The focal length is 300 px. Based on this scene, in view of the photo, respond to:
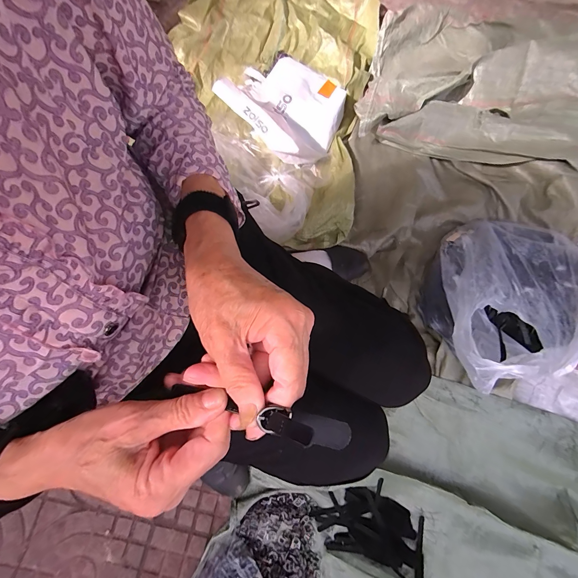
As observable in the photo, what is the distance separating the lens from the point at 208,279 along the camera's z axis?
19.9 cm

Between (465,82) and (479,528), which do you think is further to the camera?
(465,82)

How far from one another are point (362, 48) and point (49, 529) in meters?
1.497

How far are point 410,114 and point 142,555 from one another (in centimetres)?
121.4

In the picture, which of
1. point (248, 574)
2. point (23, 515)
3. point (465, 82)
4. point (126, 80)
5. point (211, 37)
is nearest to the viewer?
point (126, 80)

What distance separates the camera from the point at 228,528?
0.610m

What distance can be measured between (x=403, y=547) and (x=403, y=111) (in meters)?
1.012

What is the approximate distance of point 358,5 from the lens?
907 millimetres

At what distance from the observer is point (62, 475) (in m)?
0.183

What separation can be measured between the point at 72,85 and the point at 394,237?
712 mm

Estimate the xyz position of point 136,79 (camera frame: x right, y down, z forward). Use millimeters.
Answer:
(-120, -165, 234)

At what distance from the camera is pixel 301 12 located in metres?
0.921

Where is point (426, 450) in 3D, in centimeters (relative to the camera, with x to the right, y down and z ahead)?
(29.9, 35.2, 64.5)

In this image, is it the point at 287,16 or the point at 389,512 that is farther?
the point at 287,16

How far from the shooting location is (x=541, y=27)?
90.3 cm

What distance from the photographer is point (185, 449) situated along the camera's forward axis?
0.635 feet

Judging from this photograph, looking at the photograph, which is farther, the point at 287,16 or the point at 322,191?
the point at 287,16

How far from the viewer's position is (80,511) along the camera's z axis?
0.641 metres

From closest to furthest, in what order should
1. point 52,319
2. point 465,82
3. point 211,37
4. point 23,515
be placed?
point 52,319 < point 23,515 < point 465,82 < point 211,37

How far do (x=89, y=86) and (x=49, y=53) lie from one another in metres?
0.025

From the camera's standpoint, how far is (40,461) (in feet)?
0.614

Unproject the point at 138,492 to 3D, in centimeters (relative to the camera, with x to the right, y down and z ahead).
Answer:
(-9.0, 12.2, 17.7)

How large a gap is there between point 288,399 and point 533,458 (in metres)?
0.740
